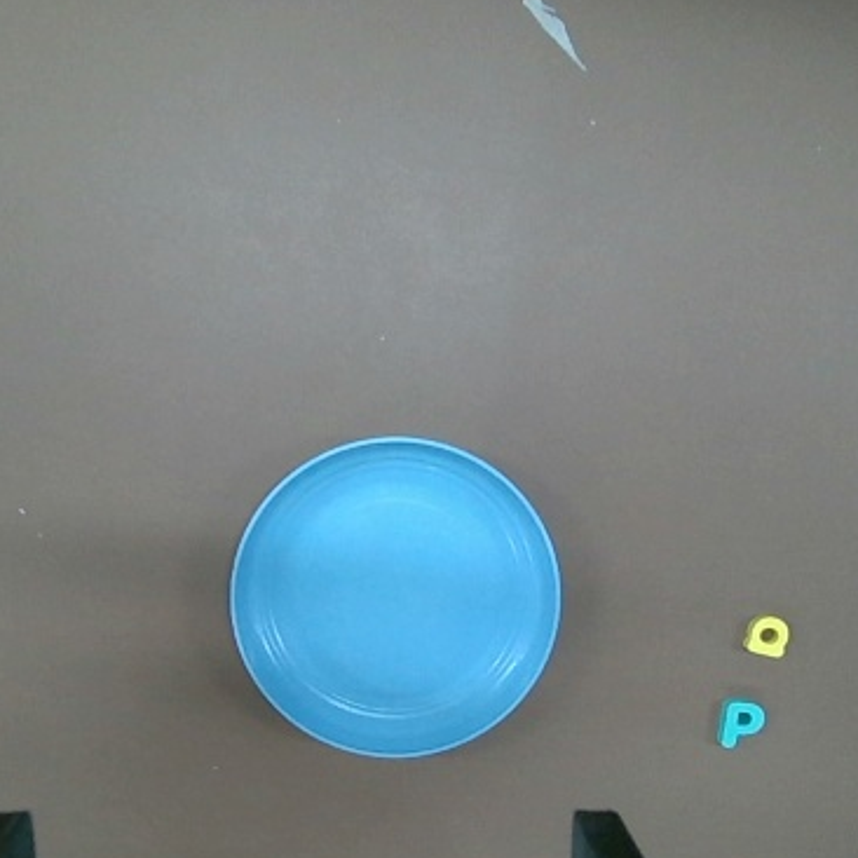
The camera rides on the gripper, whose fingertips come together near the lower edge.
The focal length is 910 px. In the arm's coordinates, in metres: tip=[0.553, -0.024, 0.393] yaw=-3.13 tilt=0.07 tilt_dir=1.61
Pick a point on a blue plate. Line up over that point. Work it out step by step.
Blue plate: at (399, 596)
Where the gripper would land: (345, 490)
Gap right in the image ≈ 0.032 m
Gap up in the image ≈ -0.066 m
Image right, in the arm's axes = (cos(yaw), sin(yaw)) = (cos(-3.13), sin(-3.13)) = (-1.000, -0.012)
Image up, in the arm's axes = (-sin(yaw), cos(yaw)) = (0.012, -1.000)
Move = gap right × image right + gap up × image up = 0.032 × (-1.000, -0.012) + (-0.066) × (0.012, -1.000) = (-0.033, 0.066) m
Goal = tip + move = (0.553, -0.024) + (-0.033, 0.066) = (0.520, 0.042) m
Distance to move = √((-0.033)² + 0.066²) = 0.074 m
Lined up to begin with (within 0.02 m)? 0.074 ≥ 0.02, so no
